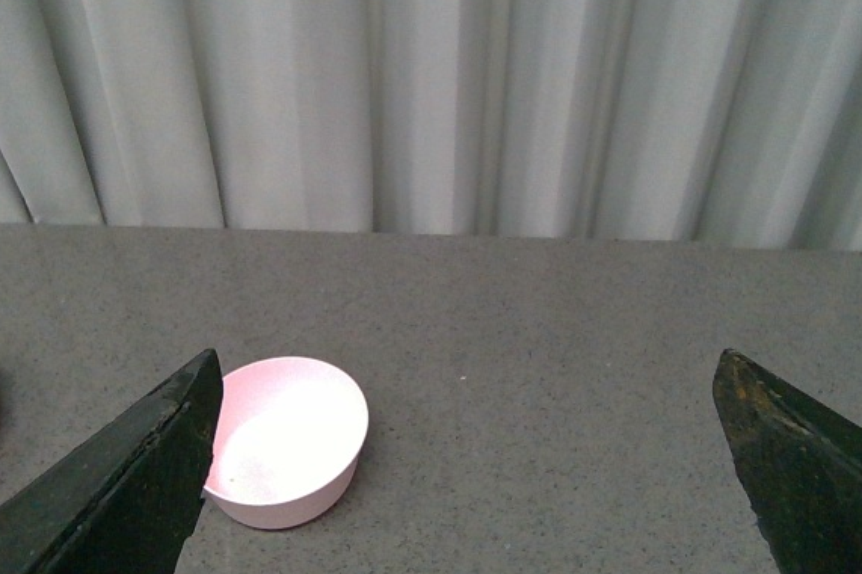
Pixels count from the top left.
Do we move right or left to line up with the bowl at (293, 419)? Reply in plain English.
Compared with the jaws, the bowl at (293, 419) is off to the left.
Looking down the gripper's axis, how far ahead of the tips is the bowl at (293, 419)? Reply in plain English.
Moving straight along its axis, the tool tip reaches the level of the bowl at (293, 419) after 0.252 m.
